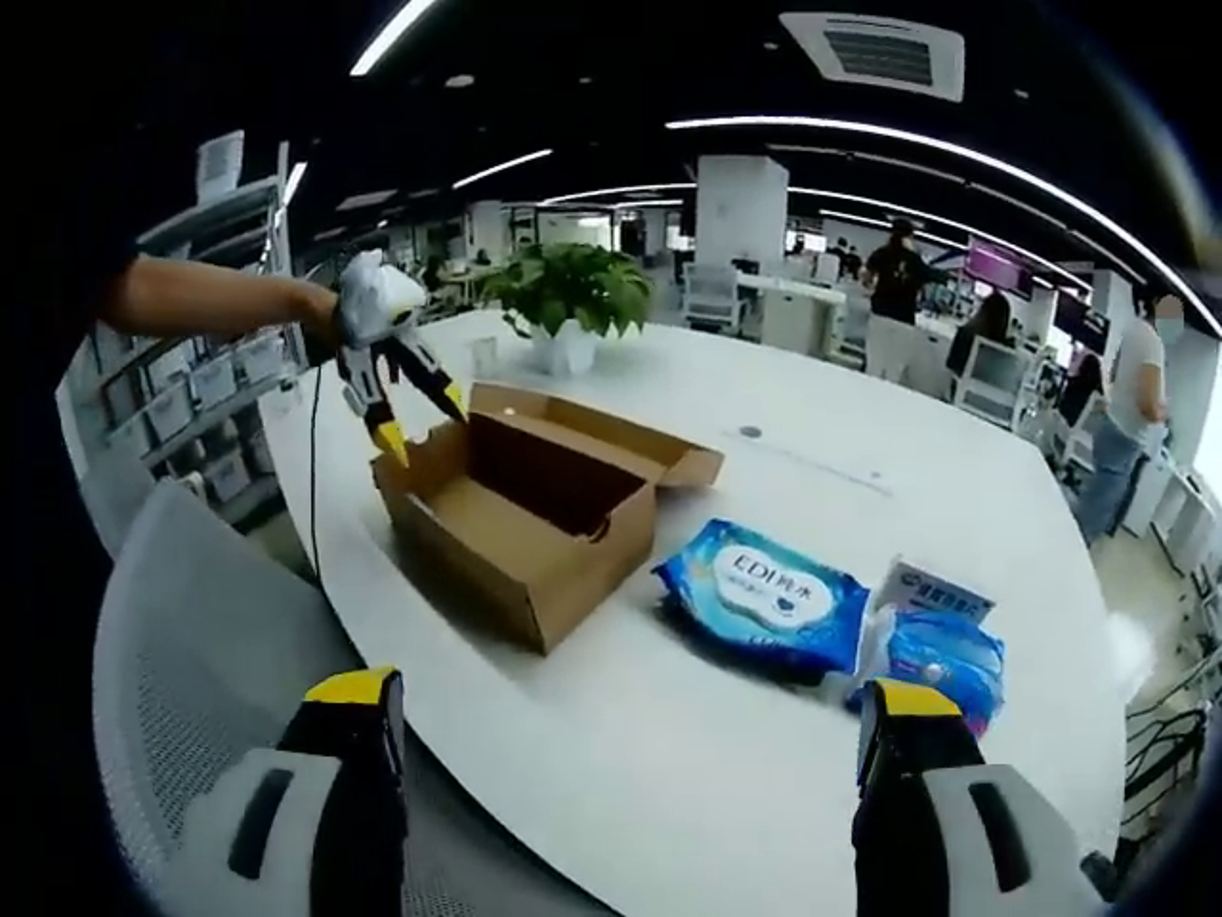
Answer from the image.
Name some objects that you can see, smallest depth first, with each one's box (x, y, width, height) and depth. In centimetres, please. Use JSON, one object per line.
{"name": "blue wet wipes pack", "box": [653, 520, 216, 156], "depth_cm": 30.6}
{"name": "brown cardboard box", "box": [374, 384, 350, 269], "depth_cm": 46.0}
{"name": "green potted plant", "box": [481, 243, 172, 131], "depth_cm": 72.1}
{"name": "white office chair", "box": [825, 296, 46, 75], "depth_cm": 260.8}
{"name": "white office chair", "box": [682, 262, 61, 70], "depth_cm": 312.0}

